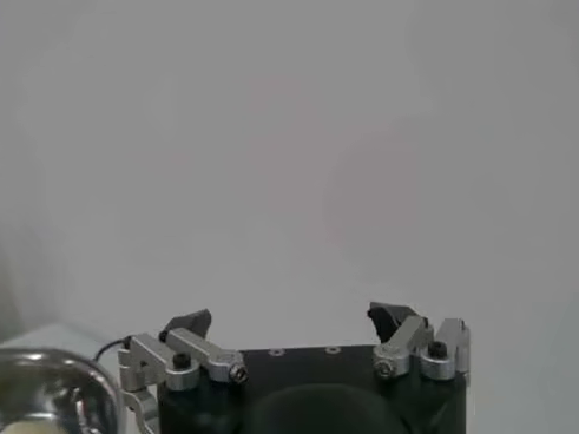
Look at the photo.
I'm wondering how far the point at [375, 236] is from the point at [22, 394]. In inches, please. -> 15.3 inches
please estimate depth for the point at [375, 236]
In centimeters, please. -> 42.4 centimeters
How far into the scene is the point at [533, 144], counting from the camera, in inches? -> 13.3 inches
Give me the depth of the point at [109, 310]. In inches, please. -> 27.3 inches
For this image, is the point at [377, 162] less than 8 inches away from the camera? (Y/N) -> N
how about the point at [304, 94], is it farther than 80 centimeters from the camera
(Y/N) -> N
